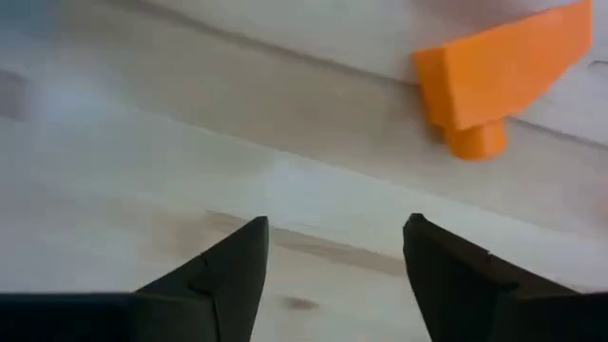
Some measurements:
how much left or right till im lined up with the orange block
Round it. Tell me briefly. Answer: Around 7 centimetres right.
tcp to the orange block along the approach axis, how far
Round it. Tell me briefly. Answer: 4 centimetres forward.
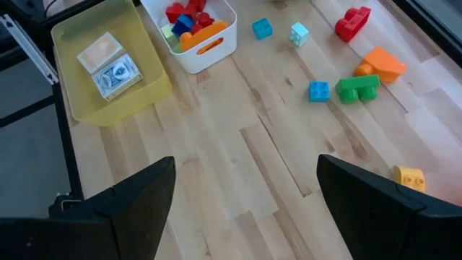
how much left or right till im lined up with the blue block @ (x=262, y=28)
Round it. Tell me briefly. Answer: Around 6 centimetres right.
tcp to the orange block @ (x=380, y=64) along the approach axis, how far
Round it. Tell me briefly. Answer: 32 centimetres forward.
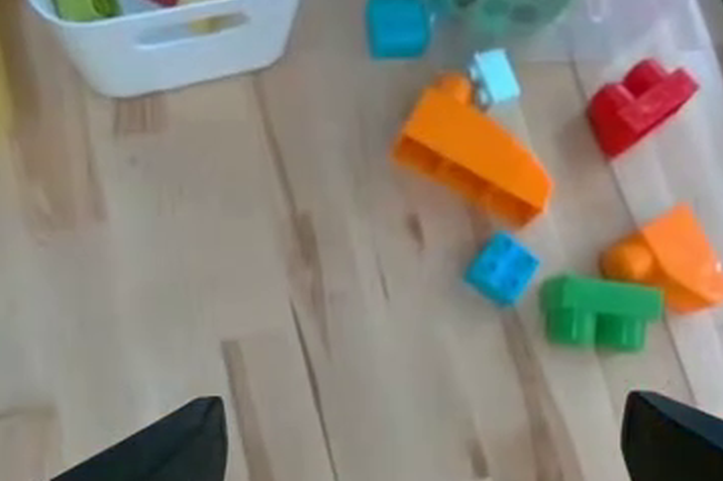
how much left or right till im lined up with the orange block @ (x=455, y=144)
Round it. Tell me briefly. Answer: Around 3 centimetres right.
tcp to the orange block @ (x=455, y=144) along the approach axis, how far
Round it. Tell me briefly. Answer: 29 centimetres forward.
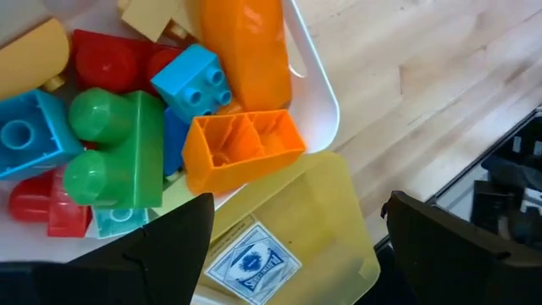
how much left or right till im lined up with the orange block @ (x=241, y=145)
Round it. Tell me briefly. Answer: Around 3 centimetres left.
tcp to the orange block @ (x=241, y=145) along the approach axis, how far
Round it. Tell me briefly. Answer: 6 centimetres forward.
